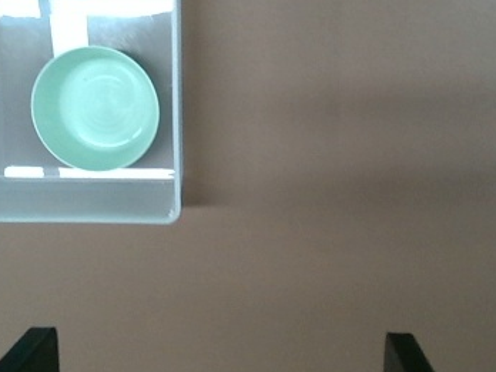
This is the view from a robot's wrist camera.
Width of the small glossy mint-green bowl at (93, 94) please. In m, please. Roughly 0.120m.
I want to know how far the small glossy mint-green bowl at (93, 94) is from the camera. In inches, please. About 22.1in from the camera.
